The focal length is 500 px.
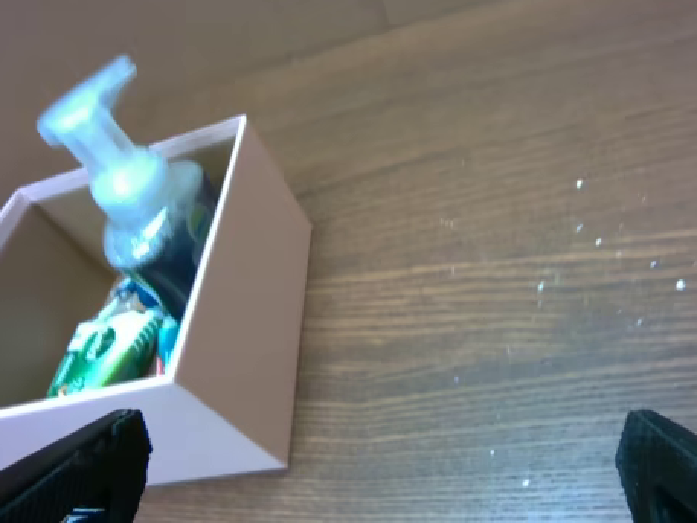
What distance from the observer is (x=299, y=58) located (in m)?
0.612

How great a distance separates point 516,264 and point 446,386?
0.088 meters

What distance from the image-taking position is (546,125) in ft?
1.202

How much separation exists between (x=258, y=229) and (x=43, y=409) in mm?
136

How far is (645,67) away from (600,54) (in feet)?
0.149

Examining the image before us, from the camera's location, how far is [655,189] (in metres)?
0.292

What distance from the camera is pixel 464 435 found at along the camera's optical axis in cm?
24.0

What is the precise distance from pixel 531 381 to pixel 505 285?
0.063 meters

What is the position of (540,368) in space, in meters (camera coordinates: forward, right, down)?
(0.247, 0.099, 0.055)

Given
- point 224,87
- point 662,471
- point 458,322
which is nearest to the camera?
point 662,471

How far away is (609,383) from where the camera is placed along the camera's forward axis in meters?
0.230

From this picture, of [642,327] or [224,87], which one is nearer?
[642,327]

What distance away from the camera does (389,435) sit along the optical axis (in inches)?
10.00

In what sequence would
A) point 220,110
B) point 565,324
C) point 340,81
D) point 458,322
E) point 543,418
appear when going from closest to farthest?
point 543,418, point 565,324, point 458,322, point 340,81, point 220,110

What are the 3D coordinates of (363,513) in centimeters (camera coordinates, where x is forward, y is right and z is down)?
(23.3, 0.8, 11.9)

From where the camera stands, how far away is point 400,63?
51.3 centimetres

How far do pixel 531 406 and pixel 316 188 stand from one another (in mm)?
254

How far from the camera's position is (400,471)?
0.240 metres

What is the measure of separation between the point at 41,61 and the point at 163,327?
536 millimetres

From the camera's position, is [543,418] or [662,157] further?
[662,157]

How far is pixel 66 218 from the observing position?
1.255 ft

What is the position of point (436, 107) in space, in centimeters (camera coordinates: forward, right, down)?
(43.6, 7.9, -13.7)

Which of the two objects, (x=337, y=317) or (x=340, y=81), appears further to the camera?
(x=340, y=81)
